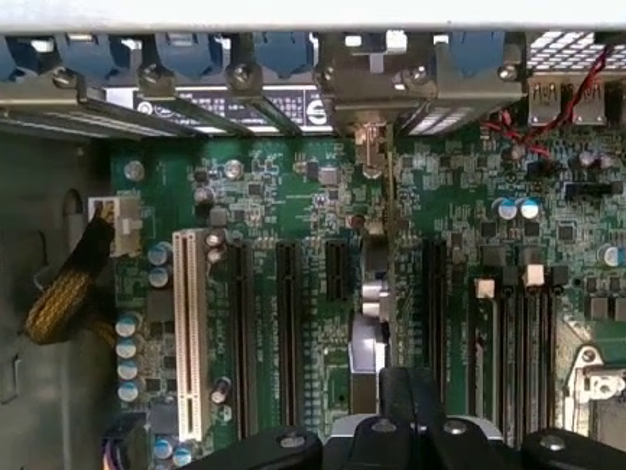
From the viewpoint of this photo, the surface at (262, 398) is 9.8 in away.
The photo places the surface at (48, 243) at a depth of 8.4 in.
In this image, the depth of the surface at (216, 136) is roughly 9.5 in.
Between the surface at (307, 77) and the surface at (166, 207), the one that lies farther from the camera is the surface at (166, 207).
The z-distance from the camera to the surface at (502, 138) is 9.2 in.
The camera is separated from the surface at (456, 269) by 9.4 in.
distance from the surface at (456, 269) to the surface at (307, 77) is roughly 5.3 in
